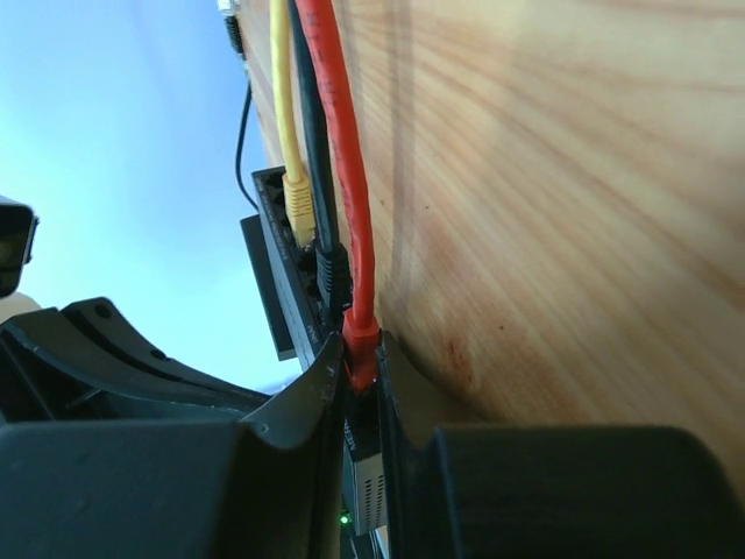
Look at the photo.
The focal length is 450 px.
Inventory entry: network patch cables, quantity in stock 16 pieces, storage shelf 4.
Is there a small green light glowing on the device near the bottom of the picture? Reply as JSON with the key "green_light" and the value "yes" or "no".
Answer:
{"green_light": "yes"}
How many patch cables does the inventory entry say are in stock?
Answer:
The entry says 16 pieces are in stock.
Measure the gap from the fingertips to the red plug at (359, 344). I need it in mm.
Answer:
About 13 mm.
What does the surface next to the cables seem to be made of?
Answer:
It seems to be made of light-coloured wood.
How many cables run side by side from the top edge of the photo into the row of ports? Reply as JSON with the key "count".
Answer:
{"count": 3}
